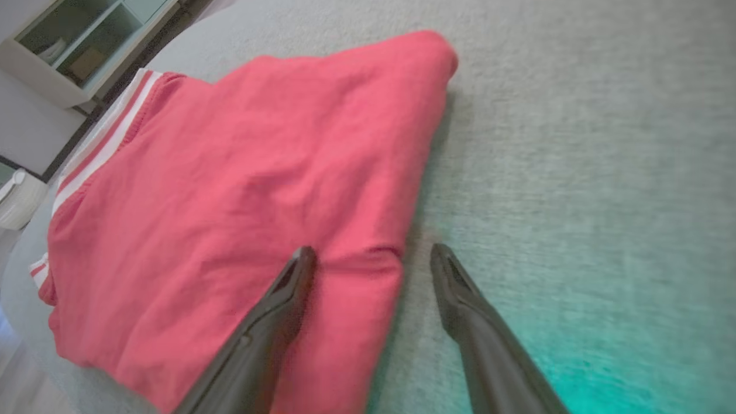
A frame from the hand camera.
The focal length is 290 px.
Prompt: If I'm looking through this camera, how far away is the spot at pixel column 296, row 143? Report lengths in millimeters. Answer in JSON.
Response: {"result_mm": 117}

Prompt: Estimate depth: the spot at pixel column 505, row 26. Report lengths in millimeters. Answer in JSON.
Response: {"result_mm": 125}

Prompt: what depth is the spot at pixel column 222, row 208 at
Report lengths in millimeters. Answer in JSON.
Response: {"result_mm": 109}

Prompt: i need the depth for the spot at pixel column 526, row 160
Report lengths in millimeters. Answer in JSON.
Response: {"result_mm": 94}

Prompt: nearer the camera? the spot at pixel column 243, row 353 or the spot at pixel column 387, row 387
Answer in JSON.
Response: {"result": "spot at pixel column 243, row 353"}

